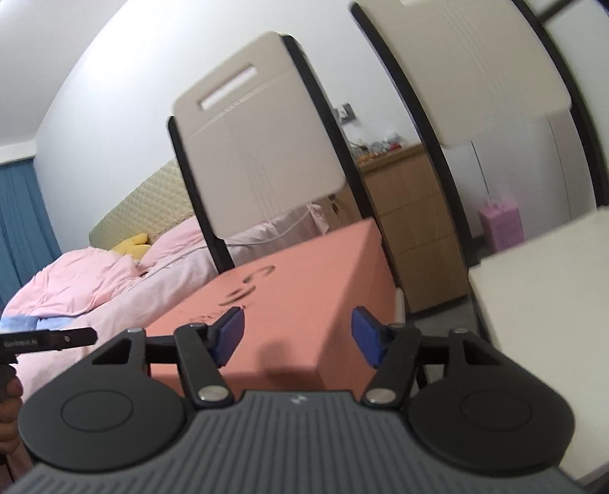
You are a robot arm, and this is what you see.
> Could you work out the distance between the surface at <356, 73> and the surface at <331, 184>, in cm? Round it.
About 97 centimetres.
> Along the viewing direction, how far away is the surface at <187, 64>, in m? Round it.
About 1.31 metres.
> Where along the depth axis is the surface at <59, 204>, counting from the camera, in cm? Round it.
About 206 centimetres.
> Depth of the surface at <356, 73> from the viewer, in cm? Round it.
About 111 centimetres.
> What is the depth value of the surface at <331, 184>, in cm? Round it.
About 45 centimetres.
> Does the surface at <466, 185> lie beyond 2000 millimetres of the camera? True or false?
False.
